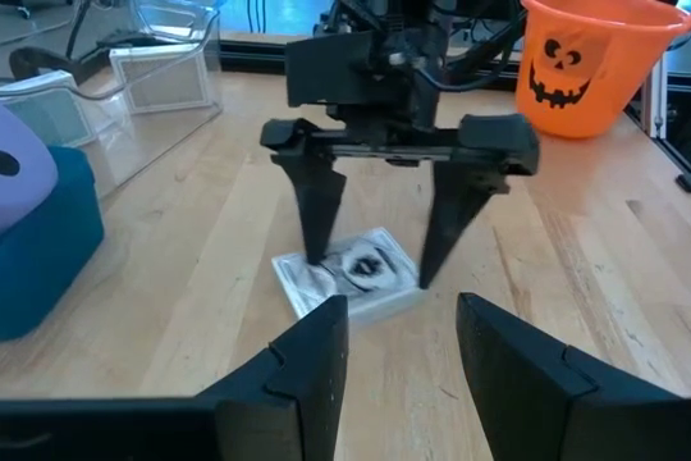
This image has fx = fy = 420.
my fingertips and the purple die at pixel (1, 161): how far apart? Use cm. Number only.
25.2
